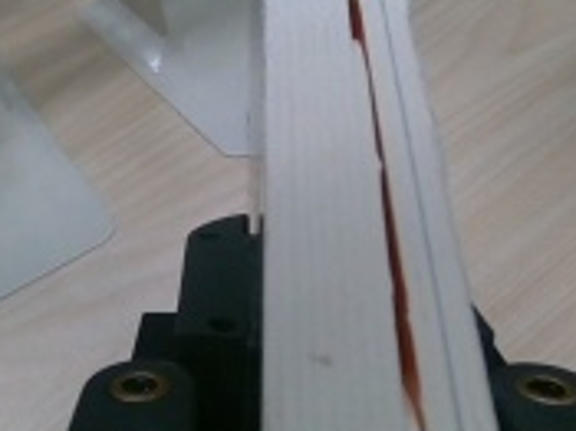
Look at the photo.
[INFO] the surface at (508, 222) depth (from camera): 0.31 m
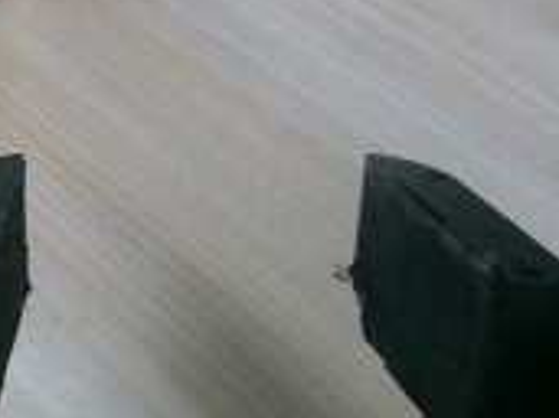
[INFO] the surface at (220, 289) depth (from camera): 0.15 m
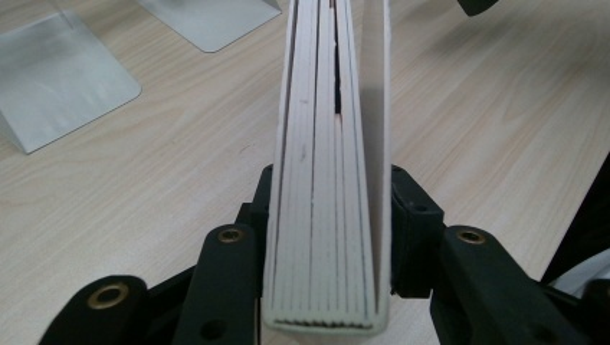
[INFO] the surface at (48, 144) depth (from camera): 0.21 m
